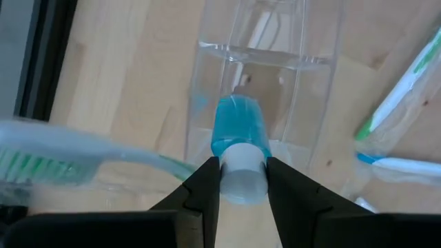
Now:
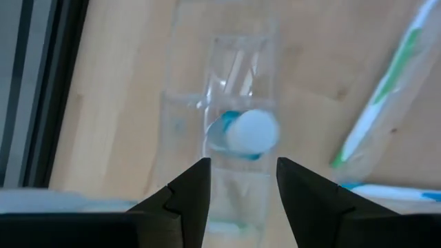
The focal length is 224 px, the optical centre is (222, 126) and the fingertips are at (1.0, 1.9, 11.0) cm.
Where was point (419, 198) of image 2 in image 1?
[439, 173]
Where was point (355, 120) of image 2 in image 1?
[390, 90]
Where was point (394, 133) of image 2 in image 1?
[425, 106]
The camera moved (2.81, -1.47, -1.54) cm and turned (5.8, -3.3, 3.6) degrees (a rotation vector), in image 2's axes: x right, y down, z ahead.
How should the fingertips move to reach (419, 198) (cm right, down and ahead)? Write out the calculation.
In image 1: (439, 173)
Lens distortion: small
Corrected for the turn = (439, 173) rotated by (-5.8, 3.3, -3.6) degrees = (475, 185)
Disparity in x = 475 − 419 = 56 px
Pixels from centre = 475 − 222 = 253 px
Depth = (focal length × move right − pixels from centre × move ahead) ÷ disparity = (224 × 2.81 − 253 × (-1.54)) ÷ 56 = (629.44 − (-389.62)) ÷ 56 = 1019.06 ÷ 56 = 18.2 cm
Right of the camera ≈ 16.2 cm
Down from the camera ≈ 6.0 cm
Offset = (right, down, depth) − fingertips = (16.2, 6.0, 18.2) − (1.0, 1.9, 11.0) = (15.2, 4.1, 7.2) cm
Is that point where the fingertips would close? no
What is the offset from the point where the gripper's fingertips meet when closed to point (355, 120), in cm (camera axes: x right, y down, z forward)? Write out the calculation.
In image 1: (390, 90)
Lens distortion: small
Corrected for the turn = (390, 90) rotated by (-5.8, 3.3, -3.6) degrees = (407, 101)
Disparity in x = 407 − 355 = 52 px
Pixels from centre = 407 − 222 = 185 px
Depth = (focal length × move right − pixels from centre × move ahead) ÷ disparity = (224 × 2.81 − 185 × (-1.54)) ÷ 52 = (629.44 − (-284.9)) ÷ 52 = 914.34 ÷ 52 = 17.6 cm
Right of the camera ≈ 10.6 cm
Down from the camera ≈ -0.4 cm
Offset = (right, down, depth) − fingertips = (10.6, -0.4, 17.6) − (1.0, 1.9, 11.0) = (9.6, -2.3, 6.6) cm
Is that point where the fingertips would close? no
